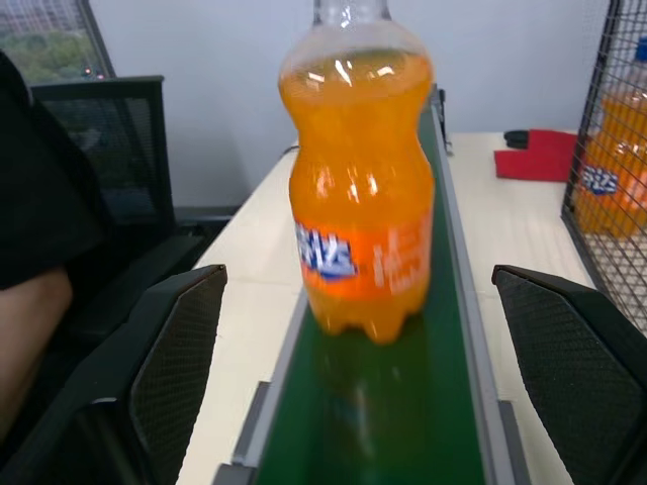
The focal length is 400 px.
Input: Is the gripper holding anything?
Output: No, the gripper's jaws are open and not holding anything.
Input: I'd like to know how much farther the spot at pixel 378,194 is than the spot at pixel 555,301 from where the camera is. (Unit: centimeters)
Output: ~8.1 cm
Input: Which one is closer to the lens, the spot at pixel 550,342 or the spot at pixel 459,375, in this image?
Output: The spot at pixel 550,342
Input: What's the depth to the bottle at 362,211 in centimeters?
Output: ~15.7 cm
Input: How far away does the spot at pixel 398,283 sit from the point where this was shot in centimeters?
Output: ~17.3 cm
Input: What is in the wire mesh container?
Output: A bottle of orange drink
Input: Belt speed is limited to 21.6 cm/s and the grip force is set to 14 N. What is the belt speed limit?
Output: 21.6 cm/s
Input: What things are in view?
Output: Orange drink bottles, green conveyor belt, wire mesh basket, red item, black chair
